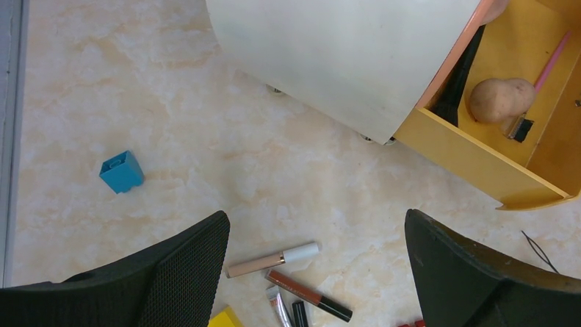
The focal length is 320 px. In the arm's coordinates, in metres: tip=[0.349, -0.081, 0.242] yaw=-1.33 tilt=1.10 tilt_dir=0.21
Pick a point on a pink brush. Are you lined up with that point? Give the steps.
Pink brush: pixel (546, 73)
Going straight down, the gripper lands at: (308, 238)
Gap right in the picture ≈ 0.225 m
Gap up in the picture ≈ 0.150 m
Picture right, in the arm's axes = (cos(yaw), sin(yaw)) = (cos(-1.33), sin(-1.33)) = (0.238, -0.971)
Picture up, in the arm's axes = (-sin(yaw), cos(yaw)) = (0.971, 0.238)
Move = gap right × picture right + gap up × picture up = 0.225 × (0.238, -0.971) + 0.150 × (0.971, 0.238) = (0.199, -0.183) m
New position = tip + move = (0.349, -0.081) + (0.199, -0.183) = (0.548, -0.264) m
Distance to move = √(0.199² + (-0.183)²) = 0.270 m
Lined up (within 0.02 m)? 0.270 ≥ 0.02, so no
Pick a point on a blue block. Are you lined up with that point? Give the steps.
Blue block: pixel (122, 175)
Going straight down, the gripper lands at: (308, 238)
Gap right in the picture ≈ -0.204 m
Gap up in the picture ≈ 0.065 m
Picture right, in the arm's axes = (cos(yaw), sin(yaw)) = (cos(-1.33), sin(-1.33)) = (0.238, -0.971)
Picture up, in the arm's axes = (-sin(yaw), cos(yaw)) = (0.971, 0.238)
Move = gap right × picture right + gap up × picture up = -0.204 × (0.238, -0.971) + 0.065 × (0.971, 0.238) = (0.015, 0.214) m
New position = tip + move = (0.349, -0.081) + (0.015, 0.214) = (0.364, 0.133) m
Distance to move = √(0.015² + 0.214²) = 0.215 m
Lined up (within 0.02 m)? 0.215 ≥ 0.02, so no
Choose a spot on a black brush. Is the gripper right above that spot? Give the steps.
Black brush: pixel (448, 102)
Going straight down, the gripper lands at: (308, 238)
Gap right in the picture ≈ 0.123 m
Gap up in the picture ≈ 0.114 m
Picture right, in the arm's axes = (cos(yaw), sin(yaw)) = (cos(-1.33), sin(-1.33)) = (0.238, -0.971)
Picture up, in the arm's axes = (-sin(yaw), cos(yaw)) = (0.971, 0.238)
Move = gap right × picture right + gap up × picture up = 0.123 × (0.238, -0.971) + 0.114 × (0.971, 0.238) = (0.140, -0.092) m
New position = tip + move = (0.349, -0.081) + (0.140, -0.092) = (0.489, -0.173) m
Distance to move = √(0.140² + (-0.092)²) = 0.168 m
Lined up (within 0.02 m)? 0.168 ≥ 0.02, so no
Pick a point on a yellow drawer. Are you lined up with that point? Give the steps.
Yellow drawer: pixel (528, 32)
Going straight down, the gripper lands at: (308, 238)
Gap right in the picture ≈ 0.217 m
Gap up in the picture ≈ 0.196 m
Picture right, in the arm's axes = (cos(yaw), sin(yaw)) = (cos(-1.33), sin(-1.33)) = (0.238, -0.971)
Picture up, in the arm's axes = (-sin(yaw), cos(yaw)) = (0.971, 0.238)
Move = gap right × picture right + gap up × picture up = 0.217 × (0.238, -0.971) + 0.196 × (0.971, 0.238) = (0.242, -0.164) m
New position = tip + move = (0.349, -0.081) + (0.242, -0.164) = (0.591, -0.245) m
Distance to move = √(0.242² + (-0.164)²) = 0.292 m
Lined up (within 0.02 m)? 0.292 ≥ 0.02, so no
